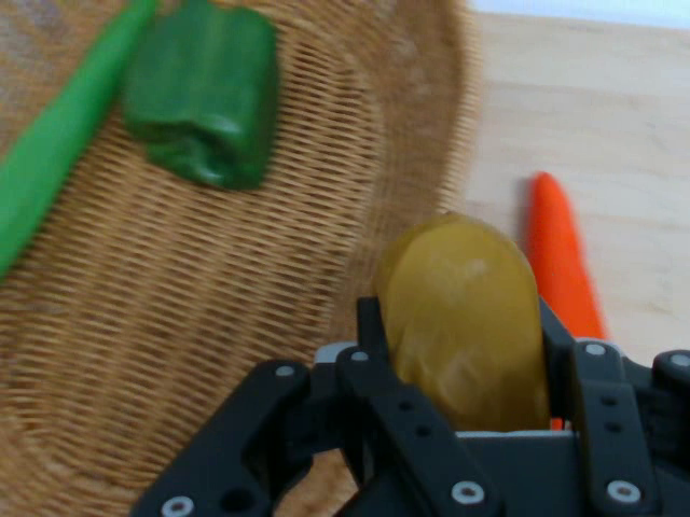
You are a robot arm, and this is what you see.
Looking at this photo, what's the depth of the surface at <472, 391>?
150 mm
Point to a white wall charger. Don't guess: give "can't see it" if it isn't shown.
can't see it
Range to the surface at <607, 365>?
135 mm
